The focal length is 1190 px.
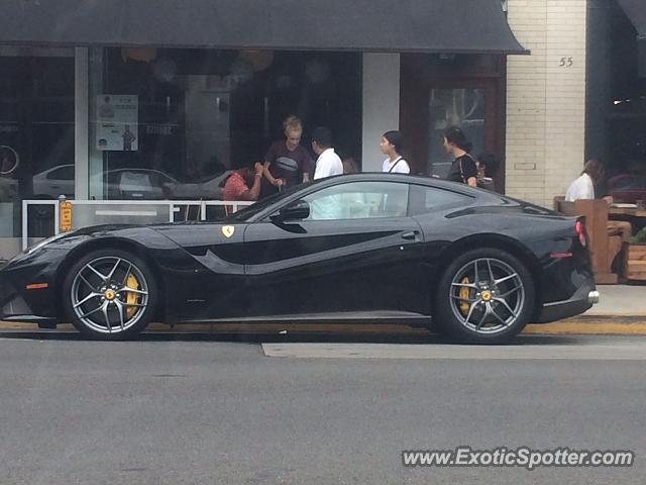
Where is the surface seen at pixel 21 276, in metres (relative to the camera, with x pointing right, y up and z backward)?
(-2.31, -0.26, -9.12)

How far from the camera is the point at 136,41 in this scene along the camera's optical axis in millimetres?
12562

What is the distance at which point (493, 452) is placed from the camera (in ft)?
19.6

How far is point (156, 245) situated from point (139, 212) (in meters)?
4.23

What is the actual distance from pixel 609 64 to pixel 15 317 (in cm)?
827

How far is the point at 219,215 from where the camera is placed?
13.7 meters

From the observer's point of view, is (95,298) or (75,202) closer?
(95,298)

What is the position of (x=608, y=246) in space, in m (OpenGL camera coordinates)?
(3.15, -0.04, -13.16)

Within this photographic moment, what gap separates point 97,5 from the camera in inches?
508

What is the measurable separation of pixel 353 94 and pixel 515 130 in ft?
6.59

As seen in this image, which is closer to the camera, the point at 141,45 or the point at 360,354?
the point at 360,354

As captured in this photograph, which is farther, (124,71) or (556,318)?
(124,71)

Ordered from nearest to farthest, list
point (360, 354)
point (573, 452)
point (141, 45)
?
point (573, 452)
point (360, 354)
point (141, 45)

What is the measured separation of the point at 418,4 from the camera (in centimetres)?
1338

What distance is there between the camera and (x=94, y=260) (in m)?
9.08

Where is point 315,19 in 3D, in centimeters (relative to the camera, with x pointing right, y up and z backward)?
(-8, 244, -1307)

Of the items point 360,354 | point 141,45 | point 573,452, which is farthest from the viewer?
point 141,45

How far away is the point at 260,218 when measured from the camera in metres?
9.27

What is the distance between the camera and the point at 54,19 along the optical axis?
12.7m

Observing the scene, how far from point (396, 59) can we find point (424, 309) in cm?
582

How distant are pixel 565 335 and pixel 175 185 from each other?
564 centimetres

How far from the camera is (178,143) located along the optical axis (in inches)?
565

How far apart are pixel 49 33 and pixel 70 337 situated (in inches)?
170
